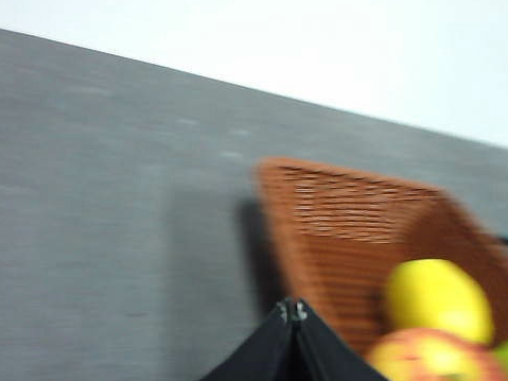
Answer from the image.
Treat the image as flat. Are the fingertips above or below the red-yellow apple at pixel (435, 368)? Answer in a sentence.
In the image, the fingertips are above the red-yellow apple at pixel (435, 368).
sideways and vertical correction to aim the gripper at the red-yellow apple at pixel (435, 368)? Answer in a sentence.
6.4 cm to the right and 6.8 cm down should do it.
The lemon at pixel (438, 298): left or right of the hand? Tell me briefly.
Easy: right.
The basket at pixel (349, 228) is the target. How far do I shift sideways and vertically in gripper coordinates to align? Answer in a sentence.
Aligning the claw with the basket at pixel (349, 228) in the gripper's own frame takes 5.0 cm to the right and 8.6 cm down.
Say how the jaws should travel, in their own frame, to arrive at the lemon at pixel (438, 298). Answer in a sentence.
The hand-frame displacement from the fingertips to the lemon at pixel (438, 298) is 8.8 cm to the right, 7.6 cm down and 14.1 cm forward.
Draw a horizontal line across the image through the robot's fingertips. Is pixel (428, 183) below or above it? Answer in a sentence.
Pixel (428, 183) appears above the robot's fingertips in the image.
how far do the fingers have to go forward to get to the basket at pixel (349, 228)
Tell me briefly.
About 28.0 cm, forward only.
